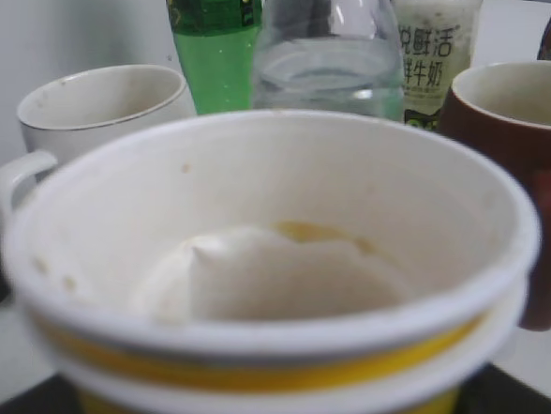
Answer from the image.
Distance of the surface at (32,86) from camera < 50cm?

yep

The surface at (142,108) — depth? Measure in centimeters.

26.3cm

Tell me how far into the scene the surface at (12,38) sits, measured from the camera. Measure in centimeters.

31.0cm

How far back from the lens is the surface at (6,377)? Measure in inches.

7.8in

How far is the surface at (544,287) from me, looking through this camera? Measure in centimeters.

17.0cm

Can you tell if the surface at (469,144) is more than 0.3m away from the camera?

nope

